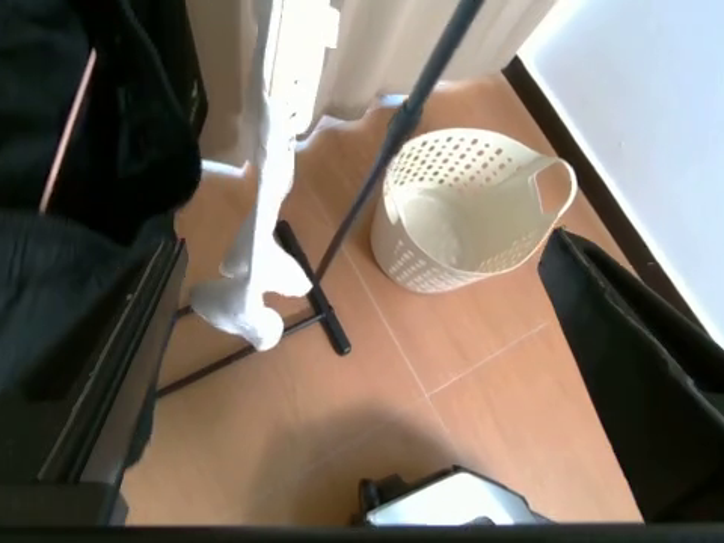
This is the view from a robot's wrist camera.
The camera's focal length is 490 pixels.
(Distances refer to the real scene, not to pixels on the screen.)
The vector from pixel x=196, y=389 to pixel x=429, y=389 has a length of 0.61 m.
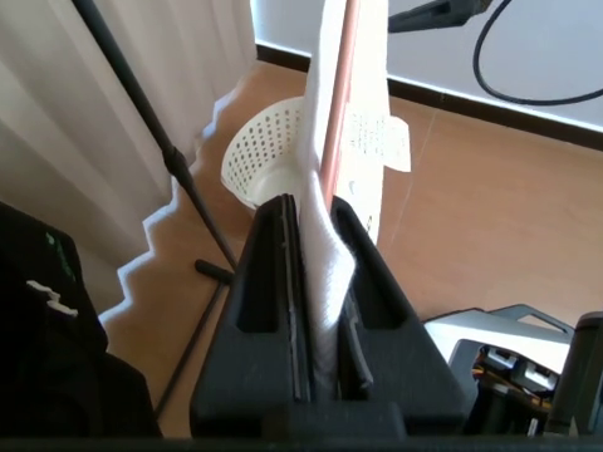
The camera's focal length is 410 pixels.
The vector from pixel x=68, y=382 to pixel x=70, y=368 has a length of 0.02 m.
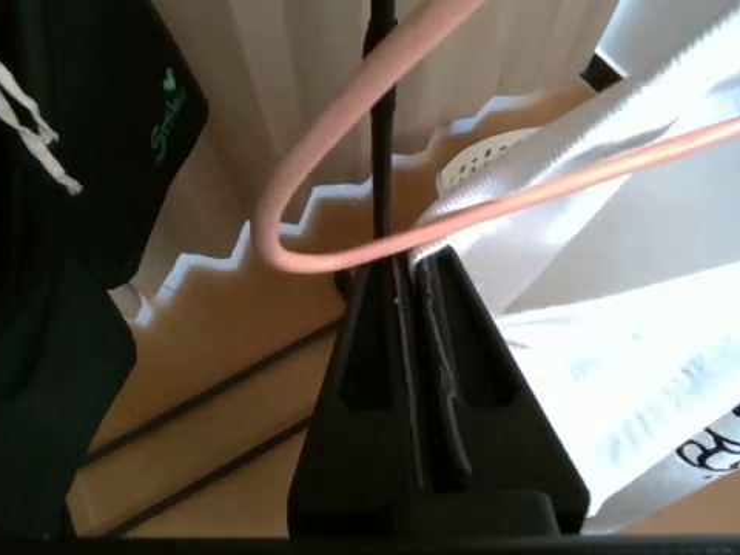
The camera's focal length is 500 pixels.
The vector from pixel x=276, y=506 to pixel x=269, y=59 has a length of 0.86 m.
